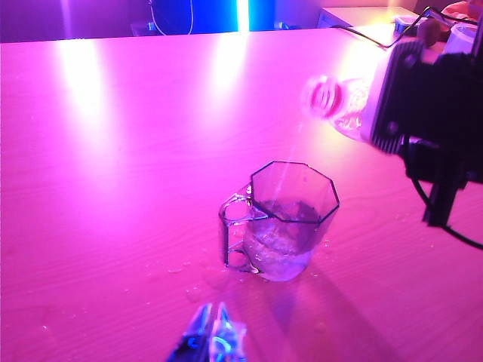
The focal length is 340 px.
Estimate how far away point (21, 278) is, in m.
0.320
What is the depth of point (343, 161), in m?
0.520
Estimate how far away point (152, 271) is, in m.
0.342
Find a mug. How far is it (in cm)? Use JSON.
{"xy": [284, 230], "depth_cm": 28.4}
